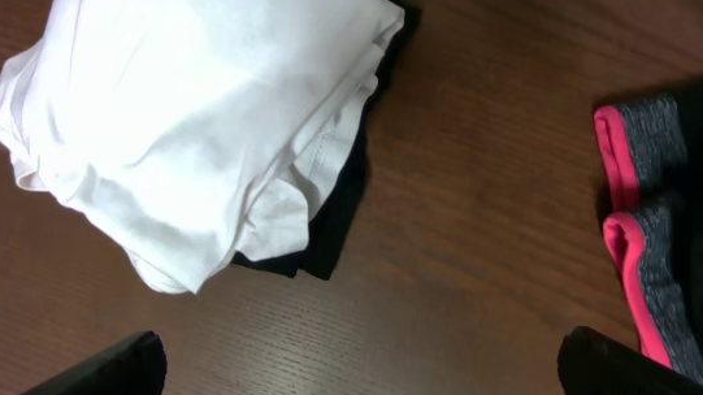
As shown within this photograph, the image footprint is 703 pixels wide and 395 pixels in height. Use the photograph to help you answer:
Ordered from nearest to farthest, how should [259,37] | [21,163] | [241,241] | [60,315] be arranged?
[259,37] < [241,241] < [21,163] < [60,315]

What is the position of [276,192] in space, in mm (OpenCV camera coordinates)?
(-42, -3, 239)

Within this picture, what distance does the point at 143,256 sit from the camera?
9.60 inches

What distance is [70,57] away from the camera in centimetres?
22.5

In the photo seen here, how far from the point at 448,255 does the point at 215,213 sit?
0.158 meters

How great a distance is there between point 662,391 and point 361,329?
242mm

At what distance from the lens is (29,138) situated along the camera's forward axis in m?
0.245

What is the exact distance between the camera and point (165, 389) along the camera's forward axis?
302mm

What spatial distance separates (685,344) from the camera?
0.861ft

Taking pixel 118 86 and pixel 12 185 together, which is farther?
pixel 12 185

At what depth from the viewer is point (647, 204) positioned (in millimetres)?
259

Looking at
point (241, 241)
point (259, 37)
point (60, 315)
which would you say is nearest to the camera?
point (259, 37)

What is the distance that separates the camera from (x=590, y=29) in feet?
0.960

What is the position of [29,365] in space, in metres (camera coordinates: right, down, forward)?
(-0.234, 0.122, 0.309)

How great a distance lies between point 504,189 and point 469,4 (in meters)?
0.134

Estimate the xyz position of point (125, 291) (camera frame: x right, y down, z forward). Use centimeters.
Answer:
(-16.3, 6.8, 30.6)

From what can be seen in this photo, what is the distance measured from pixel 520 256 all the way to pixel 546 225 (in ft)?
0.093

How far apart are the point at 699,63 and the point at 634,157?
3.60 inches

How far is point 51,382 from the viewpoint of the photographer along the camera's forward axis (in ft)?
0.226

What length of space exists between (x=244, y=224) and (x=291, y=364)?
0.117 meters

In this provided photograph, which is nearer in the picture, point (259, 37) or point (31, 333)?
point (259, 37)

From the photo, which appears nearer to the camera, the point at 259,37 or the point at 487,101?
the point at 259,37

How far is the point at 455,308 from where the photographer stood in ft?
0.956
